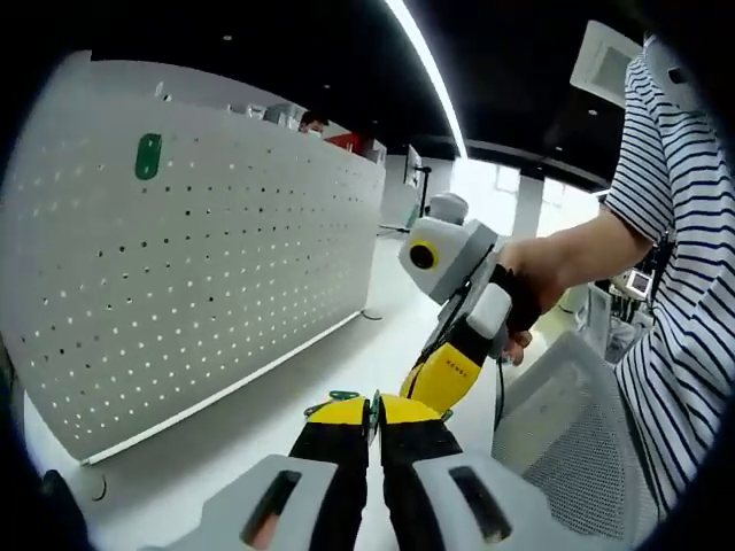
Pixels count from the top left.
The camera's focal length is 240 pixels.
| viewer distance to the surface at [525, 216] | 439.2 cm. |
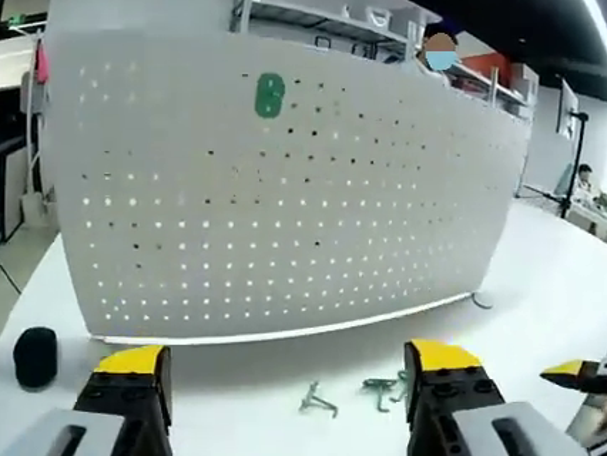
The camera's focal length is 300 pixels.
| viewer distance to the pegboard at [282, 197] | 32.0 cm. |
